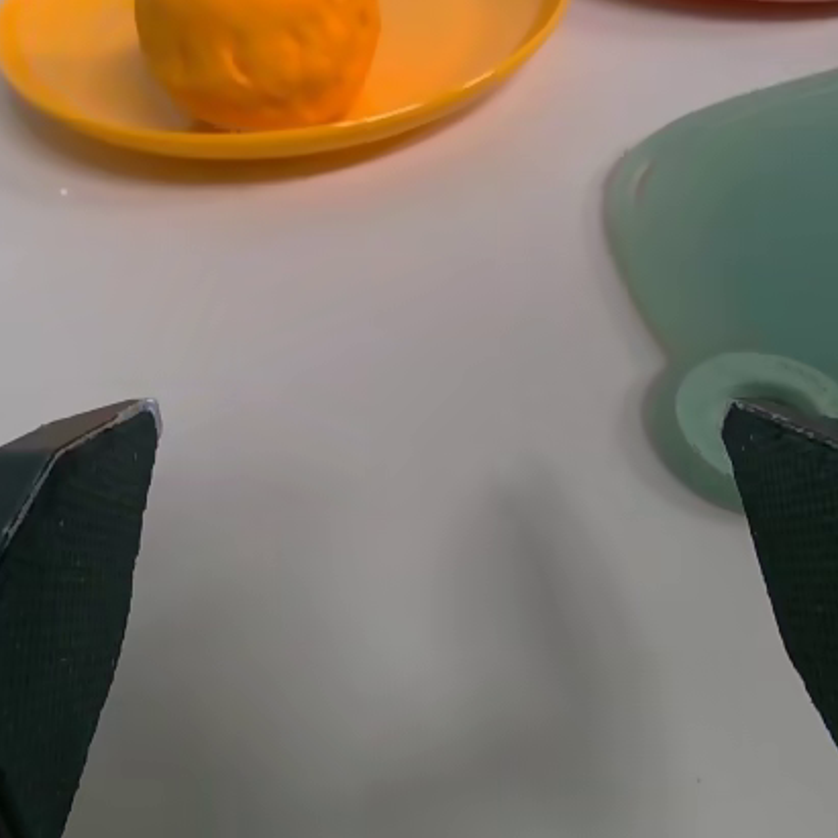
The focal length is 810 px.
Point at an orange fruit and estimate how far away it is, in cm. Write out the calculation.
Location: (259, 5)
Edges: (135, 16), (377, 7)
Apparent span = √((377 - 135)² + (16 - 7)²) = 242 px
Physical span ≈ 6.6 cm
Depth = focal length × physical span / apparent span = 810 × 6.6 / 242 = 22.1 cm
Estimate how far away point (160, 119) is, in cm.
25.1
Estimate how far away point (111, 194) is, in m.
0.236
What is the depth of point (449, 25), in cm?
28.1
